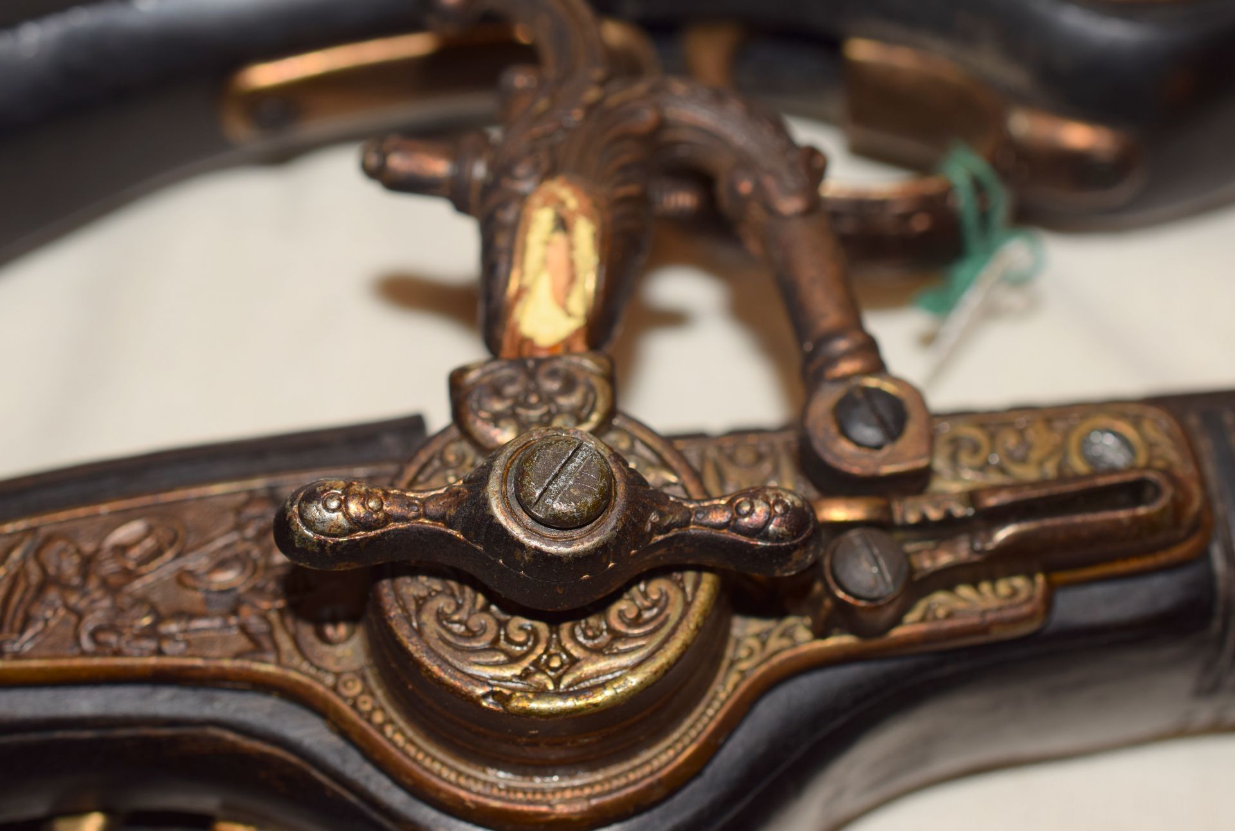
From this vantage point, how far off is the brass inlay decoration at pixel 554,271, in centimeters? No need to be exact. approximately 22 centimeters
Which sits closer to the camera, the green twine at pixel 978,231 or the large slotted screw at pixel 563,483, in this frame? the large slotted screw
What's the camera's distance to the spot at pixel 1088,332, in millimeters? approximately 300 millimeters
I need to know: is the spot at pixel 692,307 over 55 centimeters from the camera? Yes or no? no
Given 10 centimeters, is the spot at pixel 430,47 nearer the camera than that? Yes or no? no
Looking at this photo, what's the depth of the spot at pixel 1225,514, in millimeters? approximately 232 millimeters
